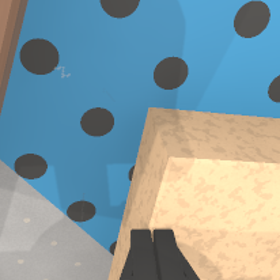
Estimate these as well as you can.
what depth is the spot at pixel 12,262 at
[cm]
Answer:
about 14.4 cm
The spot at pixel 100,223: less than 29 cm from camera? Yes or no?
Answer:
yes
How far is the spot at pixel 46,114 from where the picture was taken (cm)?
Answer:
about 10.7 cm
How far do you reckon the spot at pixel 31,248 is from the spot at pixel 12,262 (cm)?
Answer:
about 1.1 cm
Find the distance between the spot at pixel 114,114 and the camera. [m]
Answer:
about 0.111 m
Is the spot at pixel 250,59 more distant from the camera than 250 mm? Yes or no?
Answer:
no
